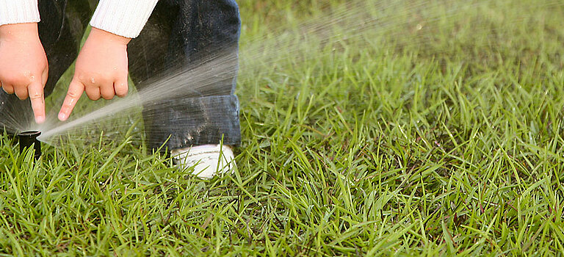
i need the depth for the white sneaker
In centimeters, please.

98.4

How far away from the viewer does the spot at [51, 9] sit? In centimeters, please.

96.5

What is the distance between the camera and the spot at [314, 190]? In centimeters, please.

91.0

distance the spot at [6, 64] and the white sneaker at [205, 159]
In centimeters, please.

25.0

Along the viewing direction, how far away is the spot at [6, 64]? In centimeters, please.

84.4

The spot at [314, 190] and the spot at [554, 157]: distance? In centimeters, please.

28.1

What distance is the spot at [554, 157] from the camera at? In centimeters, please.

97.4

